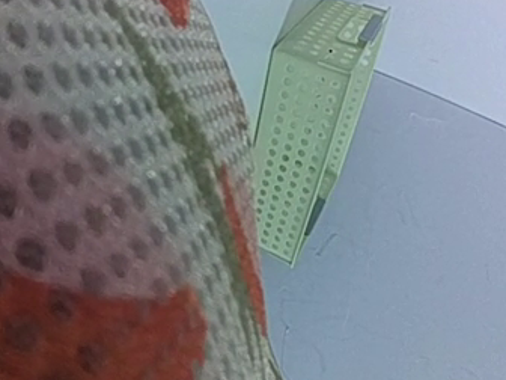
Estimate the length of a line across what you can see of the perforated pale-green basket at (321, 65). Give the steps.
True size: about 30.9 cm
Edge pixels: (267, 249), (341, 1)
Size in the image = sqrt((341 - 267)^2 + (249 - 1)^2) = 259 px
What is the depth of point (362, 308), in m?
0.733
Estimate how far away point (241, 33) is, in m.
0.385
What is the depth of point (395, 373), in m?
0.699
